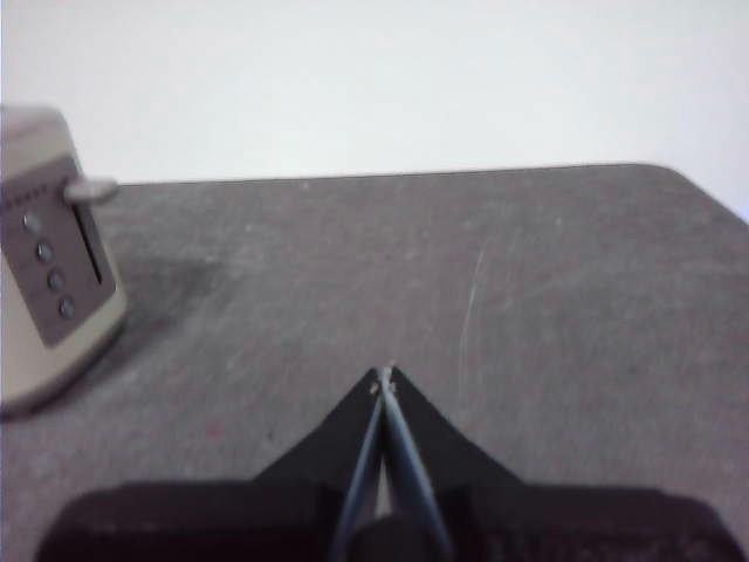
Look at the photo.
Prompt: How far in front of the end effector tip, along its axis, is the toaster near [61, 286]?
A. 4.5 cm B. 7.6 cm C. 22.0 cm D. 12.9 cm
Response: C

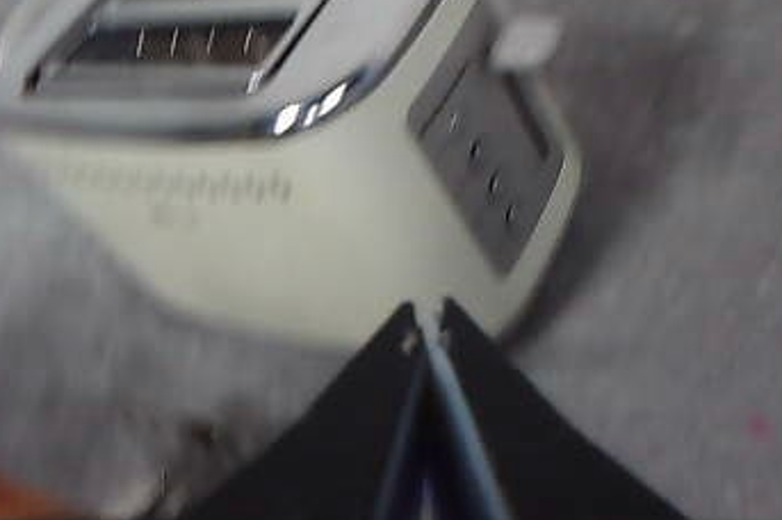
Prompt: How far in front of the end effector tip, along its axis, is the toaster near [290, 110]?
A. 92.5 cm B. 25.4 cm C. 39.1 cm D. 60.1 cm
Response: B

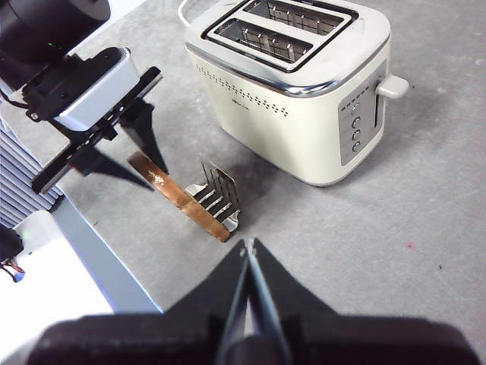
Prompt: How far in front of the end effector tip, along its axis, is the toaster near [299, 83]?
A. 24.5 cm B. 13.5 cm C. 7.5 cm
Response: A

